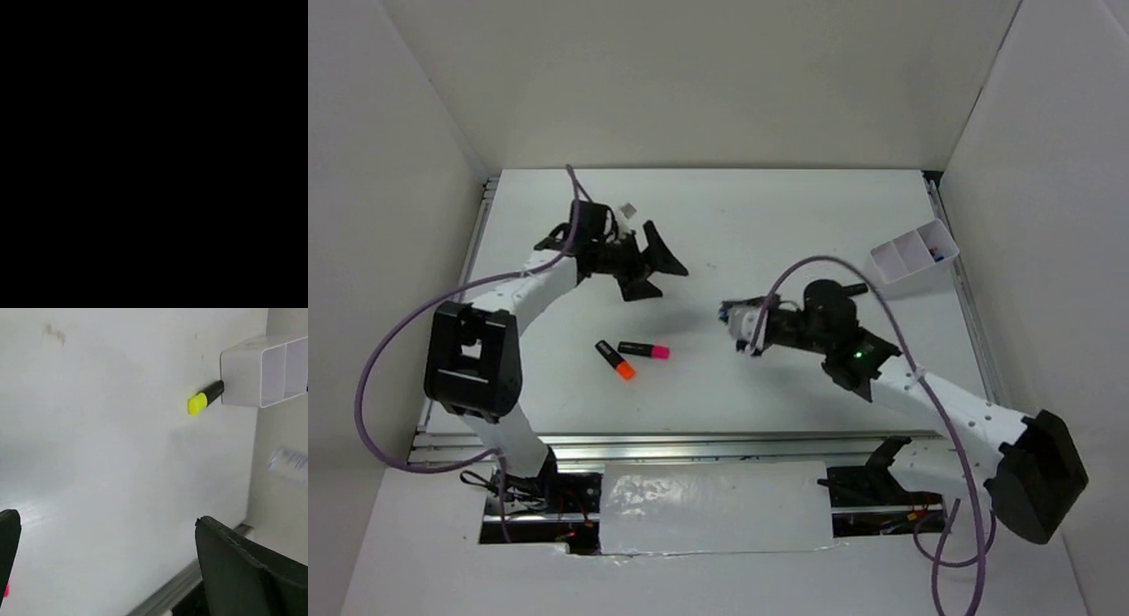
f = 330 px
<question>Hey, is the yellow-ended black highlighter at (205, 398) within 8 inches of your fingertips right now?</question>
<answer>No.</answer>
